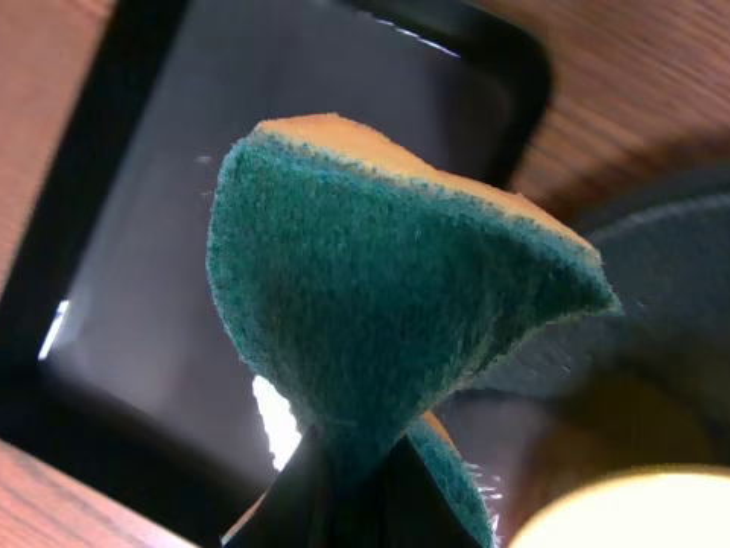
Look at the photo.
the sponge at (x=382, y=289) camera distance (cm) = 7.7
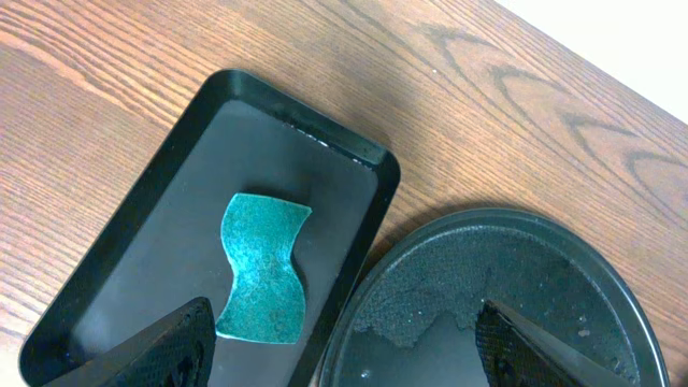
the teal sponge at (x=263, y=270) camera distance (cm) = 28.0
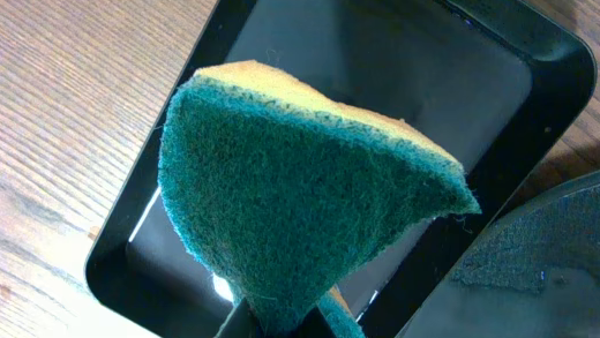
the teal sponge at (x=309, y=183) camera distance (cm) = 7.5
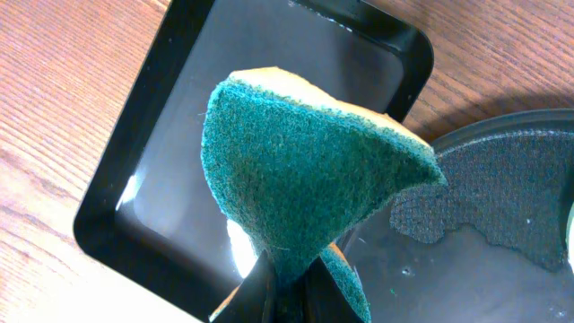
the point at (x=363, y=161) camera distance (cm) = 7.2
